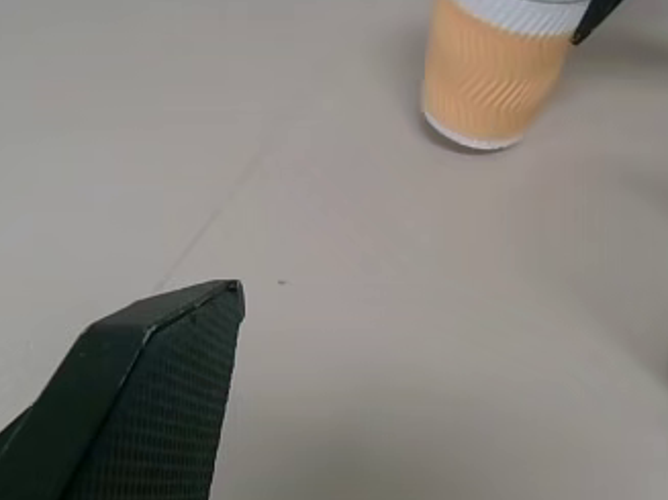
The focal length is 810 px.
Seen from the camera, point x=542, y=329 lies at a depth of 302 mm.
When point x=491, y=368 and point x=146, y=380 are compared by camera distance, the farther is point x=491, y=368.
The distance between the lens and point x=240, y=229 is 371 mm.
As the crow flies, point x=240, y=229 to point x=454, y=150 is 107 mm.
